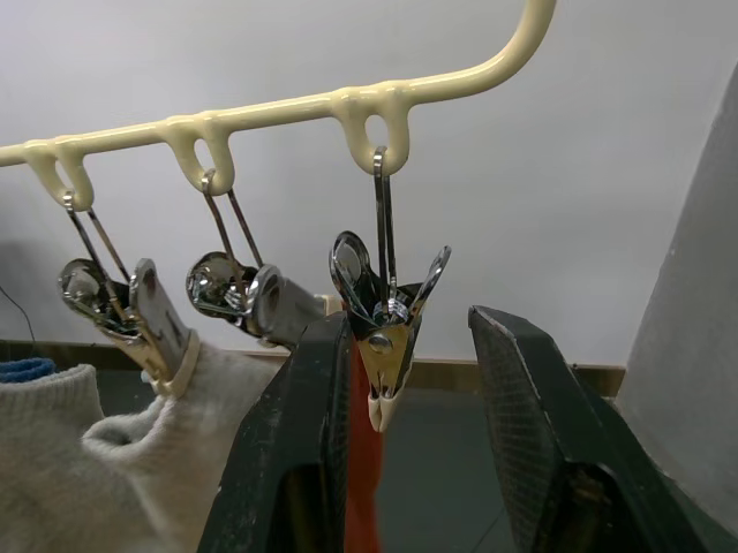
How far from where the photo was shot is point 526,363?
0.07 metres

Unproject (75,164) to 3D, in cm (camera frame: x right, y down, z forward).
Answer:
(-11.0, -4.0, 16.7)

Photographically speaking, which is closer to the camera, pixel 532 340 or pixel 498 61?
pixel 532 340

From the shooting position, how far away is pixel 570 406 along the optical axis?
6.7cm

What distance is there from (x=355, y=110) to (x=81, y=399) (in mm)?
156

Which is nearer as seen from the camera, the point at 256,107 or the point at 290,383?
the point at 290,383

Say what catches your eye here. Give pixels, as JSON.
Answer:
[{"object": "bare end clip", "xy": [386, 304]}]

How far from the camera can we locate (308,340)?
0.276 ft

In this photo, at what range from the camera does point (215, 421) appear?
0.17 metres

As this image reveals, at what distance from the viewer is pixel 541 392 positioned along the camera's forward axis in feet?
0.23

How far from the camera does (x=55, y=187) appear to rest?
175mm

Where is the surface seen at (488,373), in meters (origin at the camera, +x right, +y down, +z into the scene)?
(0.024, 0.021, 0.093)

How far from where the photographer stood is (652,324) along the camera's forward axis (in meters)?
0.89

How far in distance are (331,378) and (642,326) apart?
3.354 feet

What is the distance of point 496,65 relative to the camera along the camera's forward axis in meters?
0.12

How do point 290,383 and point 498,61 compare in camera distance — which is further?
point 498,61

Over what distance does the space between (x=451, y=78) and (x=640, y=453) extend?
100mm
